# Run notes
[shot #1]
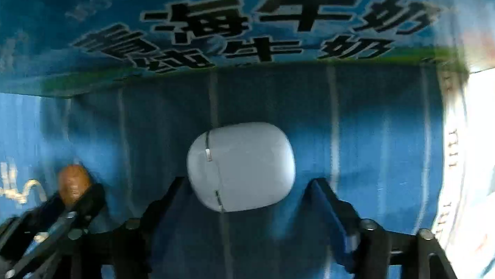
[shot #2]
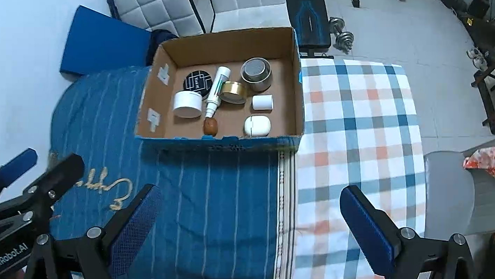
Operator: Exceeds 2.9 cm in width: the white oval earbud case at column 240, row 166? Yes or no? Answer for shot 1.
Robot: yes
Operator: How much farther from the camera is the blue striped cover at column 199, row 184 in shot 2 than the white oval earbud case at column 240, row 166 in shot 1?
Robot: 34.0 cm
